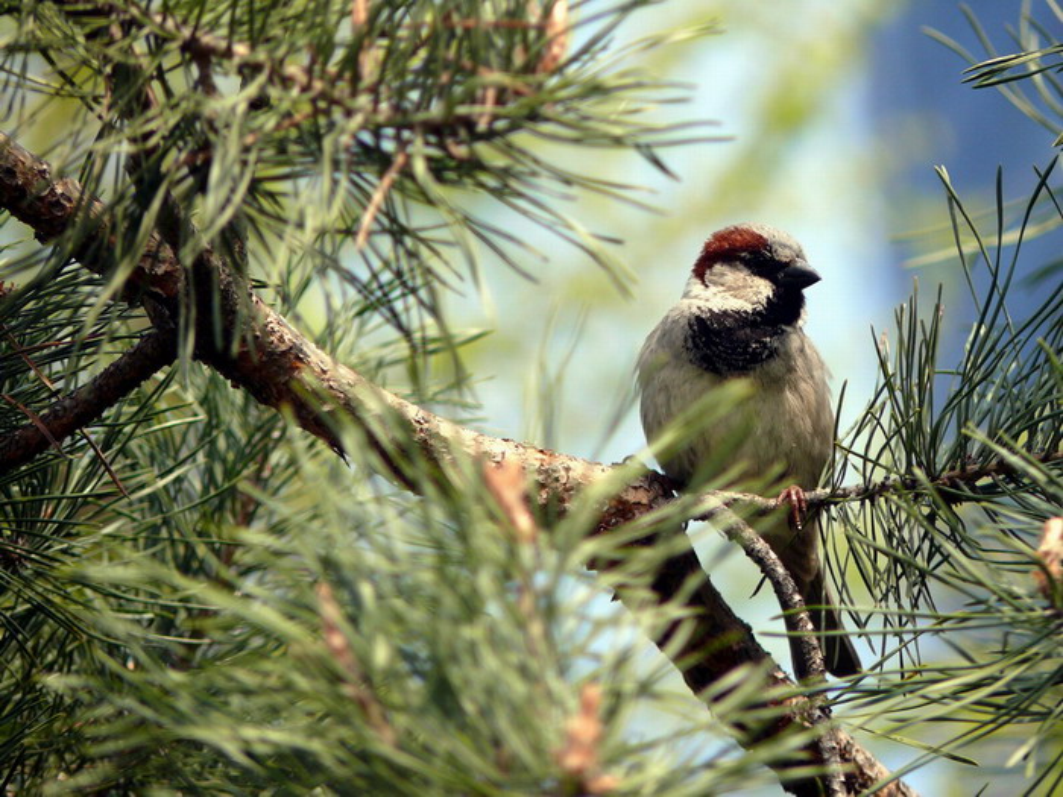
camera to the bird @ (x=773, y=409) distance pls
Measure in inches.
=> 18.9 inches.
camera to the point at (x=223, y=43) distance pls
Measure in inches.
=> 11.2 inches.
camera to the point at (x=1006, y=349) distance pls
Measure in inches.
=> 13.4 inches.
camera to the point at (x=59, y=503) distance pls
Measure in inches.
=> 14.0 inches.
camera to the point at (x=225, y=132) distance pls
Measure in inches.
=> 11.1 inches.
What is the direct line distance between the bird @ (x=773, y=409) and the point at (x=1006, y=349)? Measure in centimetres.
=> 14.2 centimetres.
